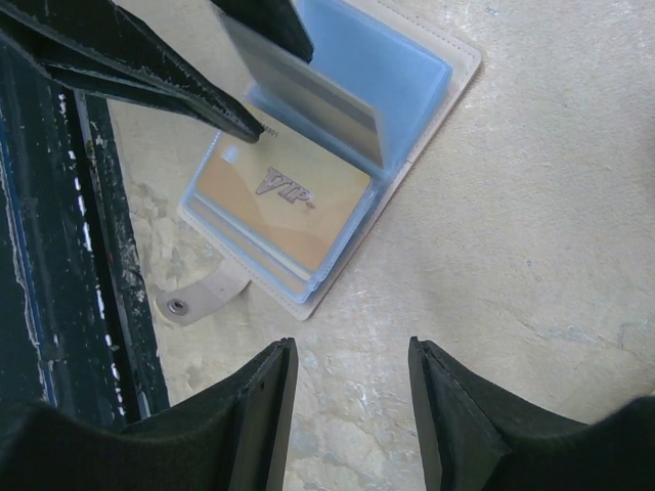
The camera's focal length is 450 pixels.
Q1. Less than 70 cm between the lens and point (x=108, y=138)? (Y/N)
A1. Y

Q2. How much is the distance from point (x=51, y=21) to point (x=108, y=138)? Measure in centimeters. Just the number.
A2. 19.3

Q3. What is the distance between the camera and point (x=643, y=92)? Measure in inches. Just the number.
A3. 7.0

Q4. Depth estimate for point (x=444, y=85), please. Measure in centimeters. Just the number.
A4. 19.7

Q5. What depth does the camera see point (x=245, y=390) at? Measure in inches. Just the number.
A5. 3.7

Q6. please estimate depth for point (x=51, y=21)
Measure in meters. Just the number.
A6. 0.123

